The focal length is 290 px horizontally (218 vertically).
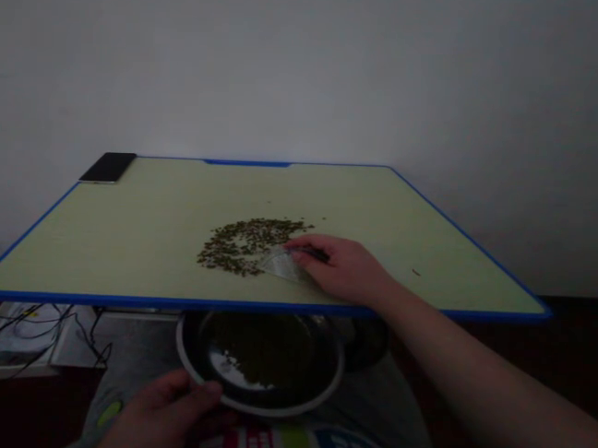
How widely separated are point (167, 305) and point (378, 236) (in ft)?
1.674

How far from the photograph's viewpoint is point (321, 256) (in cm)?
36.4

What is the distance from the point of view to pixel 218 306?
1.124 ft

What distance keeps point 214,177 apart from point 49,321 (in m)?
0.798

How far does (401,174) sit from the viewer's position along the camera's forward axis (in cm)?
69.4

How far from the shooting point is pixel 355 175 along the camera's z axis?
0.678 m

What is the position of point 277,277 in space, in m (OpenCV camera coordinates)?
(-0.026, 0.085, 0.365)

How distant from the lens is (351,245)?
0.343 meters

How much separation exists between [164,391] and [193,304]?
10.9 cm

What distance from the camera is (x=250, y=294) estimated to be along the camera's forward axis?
1.154 feet

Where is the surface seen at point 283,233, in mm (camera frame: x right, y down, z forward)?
(-23, 18, 433)

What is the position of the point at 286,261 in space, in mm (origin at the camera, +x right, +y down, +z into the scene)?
(-17, 61, 380)

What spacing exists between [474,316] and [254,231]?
10.15 inches

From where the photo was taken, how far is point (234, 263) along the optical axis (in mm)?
365

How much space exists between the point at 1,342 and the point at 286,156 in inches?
40.79

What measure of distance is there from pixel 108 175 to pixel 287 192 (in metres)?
0.377

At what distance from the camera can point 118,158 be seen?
533mm

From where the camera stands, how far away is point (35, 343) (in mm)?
729
